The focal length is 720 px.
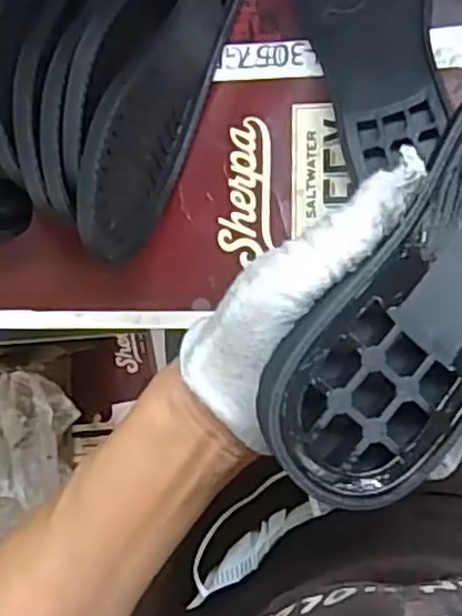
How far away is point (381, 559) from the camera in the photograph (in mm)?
348

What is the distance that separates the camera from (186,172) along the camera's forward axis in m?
0.436

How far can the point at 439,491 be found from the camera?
37.5cm

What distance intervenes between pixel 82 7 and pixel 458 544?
33.1 cm

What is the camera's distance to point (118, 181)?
0.386 metres

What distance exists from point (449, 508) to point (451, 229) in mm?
190

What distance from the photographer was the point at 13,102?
1.216 feet

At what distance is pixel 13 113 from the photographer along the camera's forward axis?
370 millimetres

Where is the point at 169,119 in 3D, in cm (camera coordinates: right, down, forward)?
(-3.3, -10.7, 41.5)

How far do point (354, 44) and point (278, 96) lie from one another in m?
0.055

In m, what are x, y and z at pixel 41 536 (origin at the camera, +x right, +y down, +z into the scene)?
(-0.075, 0.092, 0.309)

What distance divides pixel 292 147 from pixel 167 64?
8.5cm

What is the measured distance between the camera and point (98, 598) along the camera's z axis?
0.308 m

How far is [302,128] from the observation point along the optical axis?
0.422m

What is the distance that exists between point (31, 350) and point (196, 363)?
2.681 ft

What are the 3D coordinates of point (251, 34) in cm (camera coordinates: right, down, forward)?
(1.3, -16.5, 43.4)

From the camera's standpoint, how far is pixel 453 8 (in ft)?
1.301

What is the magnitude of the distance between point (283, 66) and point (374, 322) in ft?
0.791
